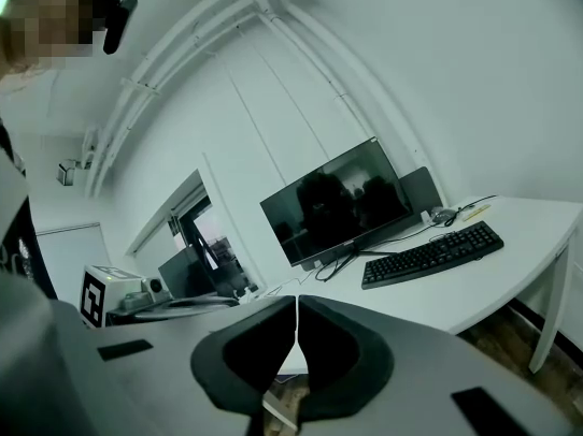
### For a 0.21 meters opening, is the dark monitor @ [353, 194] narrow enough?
no

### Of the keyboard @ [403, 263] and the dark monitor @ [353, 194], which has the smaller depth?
the keyboard

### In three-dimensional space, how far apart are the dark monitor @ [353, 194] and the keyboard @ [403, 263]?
34.6 centimeters

